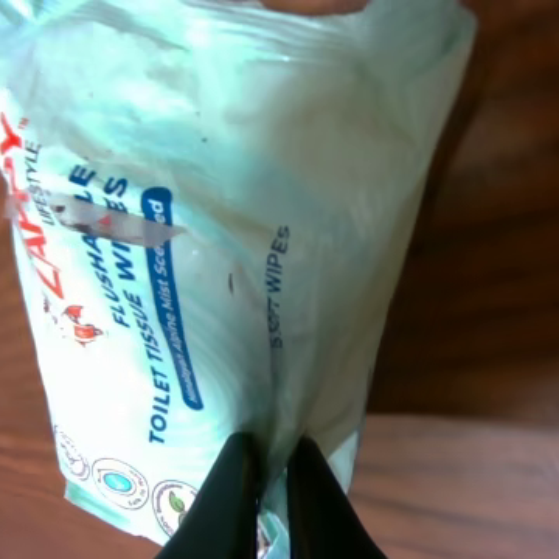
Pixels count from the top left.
Input: Where do I need to move, side to side and up and down, to be pointing at the wipes packet at column 215, row 129?
Output: left 12 millimetres and up 59 millimetres
